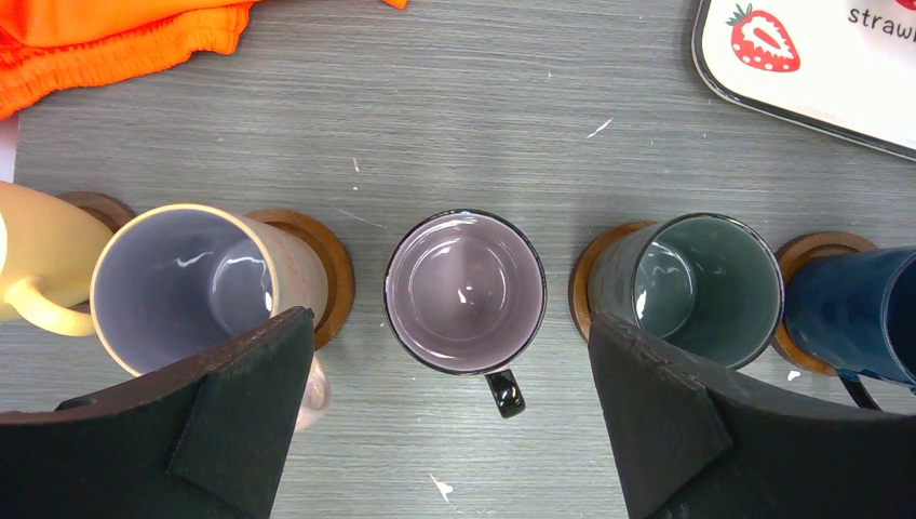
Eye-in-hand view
gripper advance to level with the strawberry tray at pixel (806, 60):
27.3 cm
camera depth of the dark grey-green cup at pixel (685, 278):
34.6 cm
the dark grey-green cup at pixel (685, 278) horizontal offset from tool tip:
right: 17.2 cm
left/right shift for the strawberry tray at pixel (806, 60):
right: 27.7 cm
claw tip to the coaster at pixel (338, 280) distance:
19.5 cm
